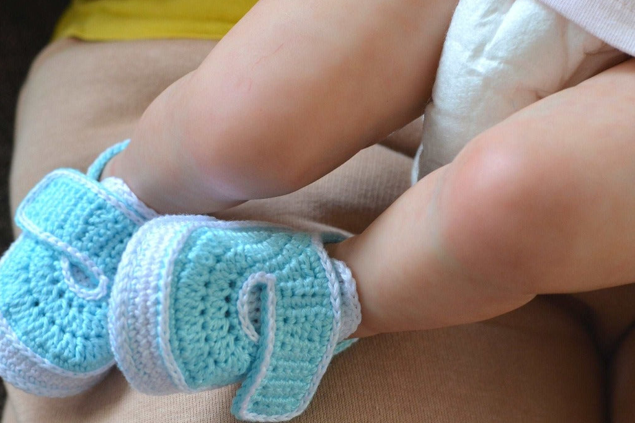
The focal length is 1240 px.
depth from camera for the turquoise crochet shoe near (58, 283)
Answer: Around 42.3 cm
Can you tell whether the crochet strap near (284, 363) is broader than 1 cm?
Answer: Yes
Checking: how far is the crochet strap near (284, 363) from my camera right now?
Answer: Around 39.1 cm
